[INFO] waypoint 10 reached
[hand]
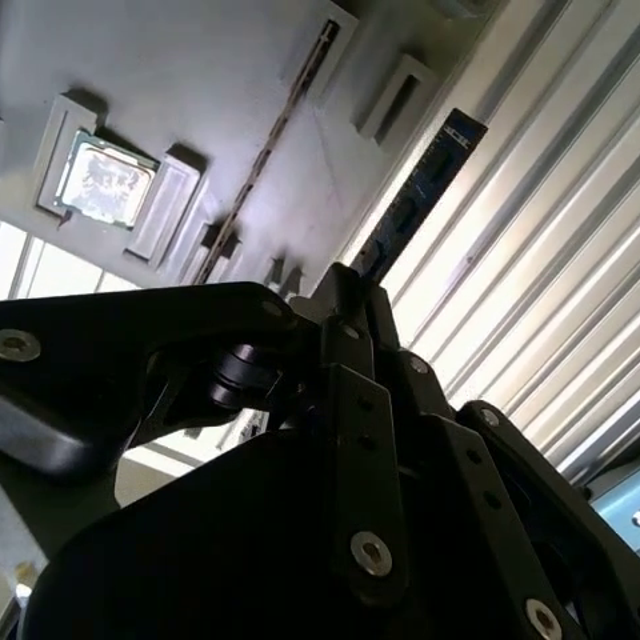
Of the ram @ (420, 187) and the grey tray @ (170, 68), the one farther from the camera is the grey tray.
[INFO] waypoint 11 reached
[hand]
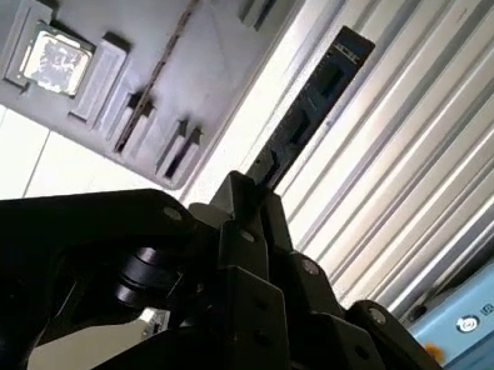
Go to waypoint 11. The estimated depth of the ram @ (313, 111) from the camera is 0.140 m.
